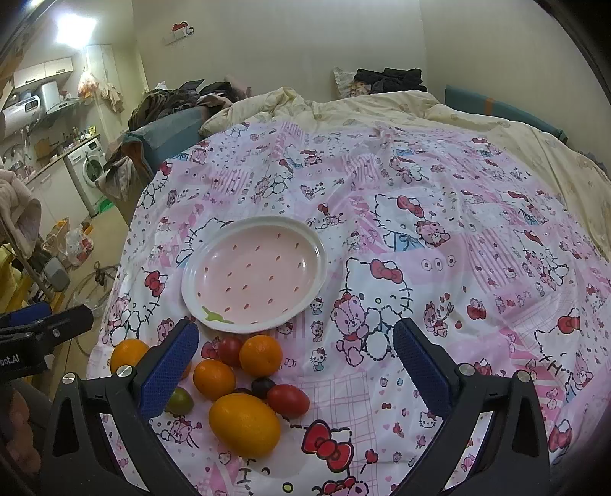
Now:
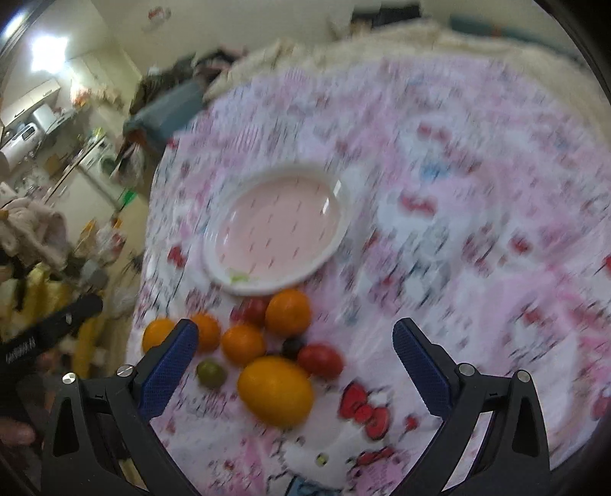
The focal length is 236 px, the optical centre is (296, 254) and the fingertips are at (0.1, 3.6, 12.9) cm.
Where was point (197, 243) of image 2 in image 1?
[176, 274]
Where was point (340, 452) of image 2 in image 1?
[304, 481]
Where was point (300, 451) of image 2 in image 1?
[266, 480]
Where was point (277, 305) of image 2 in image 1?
[251, 345]
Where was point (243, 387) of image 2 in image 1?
[214, 417]
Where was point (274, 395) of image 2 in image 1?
[247, 426]
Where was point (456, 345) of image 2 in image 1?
[412, 393]
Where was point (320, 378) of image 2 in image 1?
[284, 417]
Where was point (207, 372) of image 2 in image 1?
[176, 399]
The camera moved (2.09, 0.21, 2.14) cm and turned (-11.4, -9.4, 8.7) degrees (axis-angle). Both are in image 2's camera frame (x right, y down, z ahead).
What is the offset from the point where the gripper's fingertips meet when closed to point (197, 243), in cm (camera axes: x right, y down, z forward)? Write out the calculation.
Same point in image 1: (176, 274)
Lens distortion: too large to triangulate
Estimated depth ≈ 32.0 cm
Right of the camera ≈ -14.4 cm
Down from the camera ≈ -1.6 cm
From the fingertips = (right, down, depth) − fingertips = (-14.4, -1.6, 32.0) − (0.1, 3.6, 12.9) = (-14.5, -5.2, 19.1) cm
Between the fingers? no
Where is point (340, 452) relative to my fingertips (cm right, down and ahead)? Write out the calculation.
Same point in image 1: (304, 481)
Lens distortion: too large to triangulate
Estimated depth ≈ 12.0 cm
Right of the camera ≈ 3.1 cm
Down from the camera ≈ 14.0 cm
From the fingertips = (right, down, depth) − fingertips = (3.1, 14.0, 12.0) − (0.1, 3.6, 12.9) = (3.0, 10.4, -0.9) cm
Between the fingers? no
